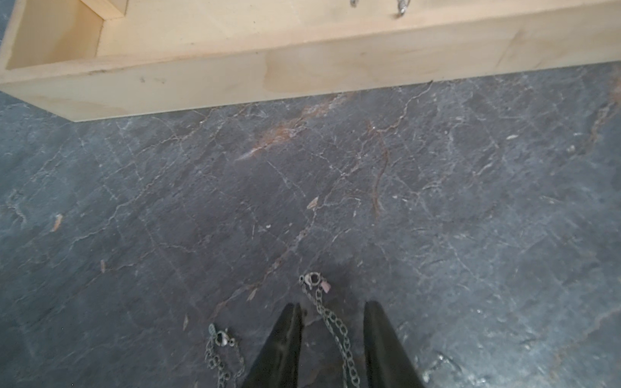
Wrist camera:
Query: Straight-line distance, pixel (146, 213) to pixel (458, 335) (millimetres)? A rough figure will do. Say it as you would aloud.
Result: one hundred fifty-five millimetres
Query: How far are pixel (401, 266) and pixel (224, 170) from each other (millimetres)? A rough figure will do. Say it as you would aloud.
Result: ninety-seven millimetres
Query: In this image, which is closer: pixel (458, 335) or pixel (408, 96)?
Result: pixel (458, 335)
Query: Let me know the depth of pixel (224, 126). (Unit: millimetres) A rough figure will do. Say it as you would aloud.
Result: one hundred forty millimetres
